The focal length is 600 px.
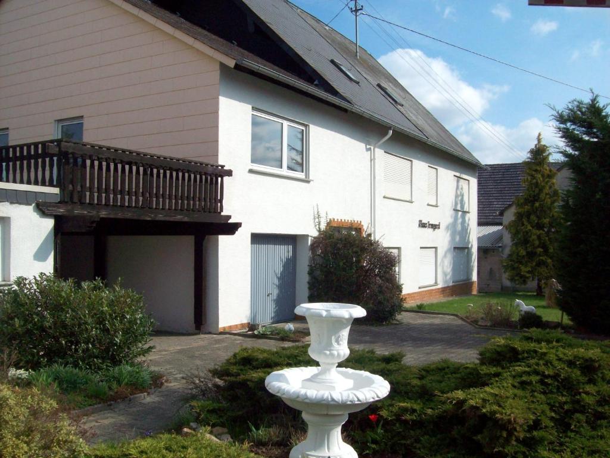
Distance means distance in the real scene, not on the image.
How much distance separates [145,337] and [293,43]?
10.4 m

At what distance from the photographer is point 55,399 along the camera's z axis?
208 inches

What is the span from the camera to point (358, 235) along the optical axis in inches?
569

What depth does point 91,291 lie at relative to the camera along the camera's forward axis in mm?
7391

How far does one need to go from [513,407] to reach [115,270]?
1050 cm

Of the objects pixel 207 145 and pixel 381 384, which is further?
pixel 207 145

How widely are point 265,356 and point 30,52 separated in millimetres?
12408

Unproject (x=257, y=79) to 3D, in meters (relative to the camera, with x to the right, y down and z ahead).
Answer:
(-1.02, -3.19, 12.70)

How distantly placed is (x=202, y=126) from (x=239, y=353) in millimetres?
6636

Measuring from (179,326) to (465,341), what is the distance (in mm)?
5682

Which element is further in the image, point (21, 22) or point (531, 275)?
point (531, 275)

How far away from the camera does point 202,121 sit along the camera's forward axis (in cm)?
1195

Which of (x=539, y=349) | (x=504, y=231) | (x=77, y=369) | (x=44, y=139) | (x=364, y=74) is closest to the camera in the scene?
(x=539, y=349)

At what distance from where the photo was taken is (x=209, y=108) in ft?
38.8

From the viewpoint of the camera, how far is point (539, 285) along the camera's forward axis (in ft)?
81.5

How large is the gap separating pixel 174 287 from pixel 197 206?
2.10m

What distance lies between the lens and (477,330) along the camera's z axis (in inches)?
515

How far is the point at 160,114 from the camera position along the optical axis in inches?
500

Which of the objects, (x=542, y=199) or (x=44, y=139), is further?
(x=542, y=199)

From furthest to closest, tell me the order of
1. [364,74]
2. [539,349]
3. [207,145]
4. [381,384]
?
[364,74], [207,145], [539,349], [381,384]

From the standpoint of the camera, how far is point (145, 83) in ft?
42.6

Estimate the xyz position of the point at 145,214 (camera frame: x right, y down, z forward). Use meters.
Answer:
(-2.65, -0.23, 9.89)

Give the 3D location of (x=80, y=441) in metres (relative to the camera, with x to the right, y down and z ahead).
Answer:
(-1.53, 1.45, 4.06)
